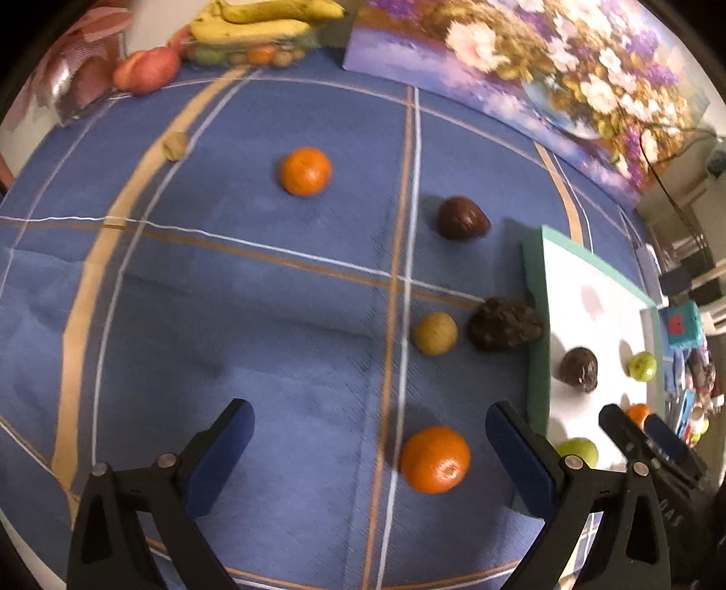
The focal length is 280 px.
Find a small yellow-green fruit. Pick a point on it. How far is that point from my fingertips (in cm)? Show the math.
Where the fingertips would meet: pixel (366, 391), depth ≈ 13.1 cm
Small yellow-green fruit: pixel (434, 334), depth ≈ 15.4 cm
Forward = object depth - fingertip depth = 15.4 - 13.1 = 2.3 cm
Right of the fingertips ≈ 3.9 cm
Down from the fingertips ≈ -2.6 cm
Straight-line distance = √(forward² + right² + down²) = √(2.3² + 3.9² + (-2.6)²) = 5.2 cm
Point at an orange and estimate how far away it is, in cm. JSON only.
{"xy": [436, 459], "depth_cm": 12.5}
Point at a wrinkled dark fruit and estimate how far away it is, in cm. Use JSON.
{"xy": [504, 325], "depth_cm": 15.8}
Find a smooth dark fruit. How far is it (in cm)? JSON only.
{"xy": [462, 218], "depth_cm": 17.8}
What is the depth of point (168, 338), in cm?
13.5
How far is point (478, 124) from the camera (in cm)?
26.6
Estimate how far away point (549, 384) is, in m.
0.152
